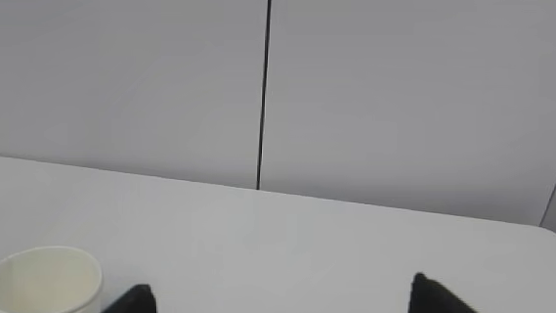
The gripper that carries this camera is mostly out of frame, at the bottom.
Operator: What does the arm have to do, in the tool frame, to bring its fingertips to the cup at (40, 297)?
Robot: Go 0.175m left, 0.132m down and 0.200m forward.
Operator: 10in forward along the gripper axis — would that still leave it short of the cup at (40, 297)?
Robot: no
